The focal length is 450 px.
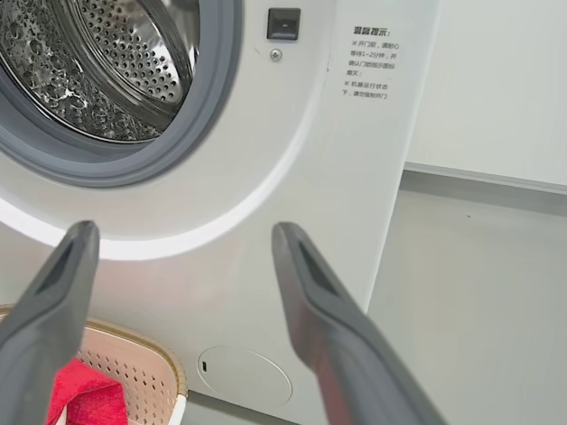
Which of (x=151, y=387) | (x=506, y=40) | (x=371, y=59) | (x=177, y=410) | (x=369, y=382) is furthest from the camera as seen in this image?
(x=506, y=40)

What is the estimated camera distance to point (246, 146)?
36.3 cm

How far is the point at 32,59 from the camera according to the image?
0.609 metres

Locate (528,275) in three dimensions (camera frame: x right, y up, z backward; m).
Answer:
(0.398, -0.107, -0.846)

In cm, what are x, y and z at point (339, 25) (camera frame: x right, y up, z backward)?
(3.3, 11.6, -29.3)

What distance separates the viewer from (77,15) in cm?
70.3

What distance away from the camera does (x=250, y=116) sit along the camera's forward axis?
351mm

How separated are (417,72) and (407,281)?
0.549 metres

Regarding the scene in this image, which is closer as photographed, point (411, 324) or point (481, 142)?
point (411, 324)

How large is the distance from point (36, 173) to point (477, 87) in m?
0.784

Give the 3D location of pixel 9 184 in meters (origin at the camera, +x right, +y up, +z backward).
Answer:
(-0.290, 0.032, -0.421)

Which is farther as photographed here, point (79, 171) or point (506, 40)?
point (506, 40)

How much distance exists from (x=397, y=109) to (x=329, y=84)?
4.6cm

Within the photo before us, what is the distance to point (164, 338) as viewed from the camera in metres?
0.477

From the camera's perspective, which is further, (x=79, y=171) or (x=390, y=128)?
(x=79, y=171)

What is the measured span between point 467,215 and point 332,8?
78.5 centimetres

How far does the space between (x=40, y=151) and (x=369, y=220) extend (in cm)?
31.1

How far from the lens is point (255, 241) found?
38.4cm

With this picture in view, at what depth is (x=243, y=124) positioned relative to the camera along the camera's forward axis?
35.4 centimetres

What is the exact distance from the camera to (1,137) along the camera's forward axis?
15.54 inches

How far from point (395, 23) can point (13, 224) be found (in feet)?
1.307

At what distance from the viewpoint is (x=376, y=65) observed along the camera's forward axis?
30.3cm

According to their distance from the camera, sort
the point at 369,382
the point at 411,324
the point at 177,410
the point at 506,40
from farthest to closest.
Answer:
the point at 506,40 → the point at 411,324 → the point at 177,410 → the point at 369,382
